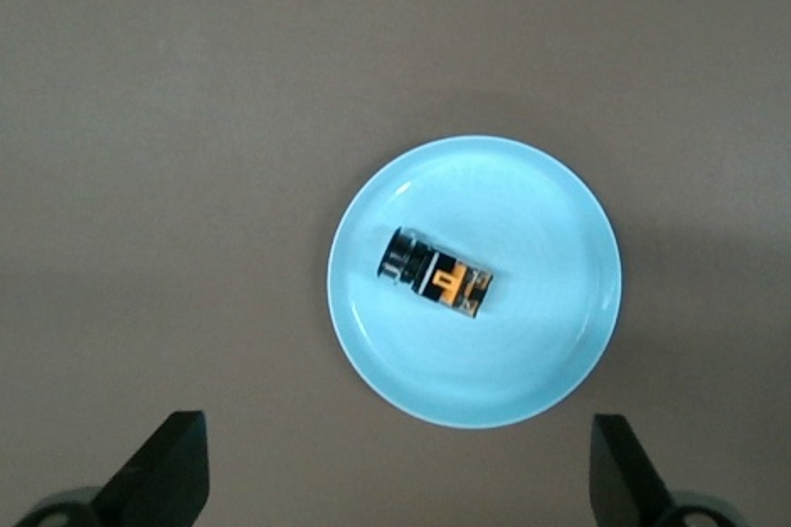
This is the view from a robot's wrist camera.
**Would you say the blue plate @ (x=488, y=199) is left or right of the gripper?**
right

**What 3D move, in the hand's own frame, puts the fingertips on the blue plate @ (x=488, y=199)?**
right 1.7 inches; up 1.6 inches; forward 10.5 inches

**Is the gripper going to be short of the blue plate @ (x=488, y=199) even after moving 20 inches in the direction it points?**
no

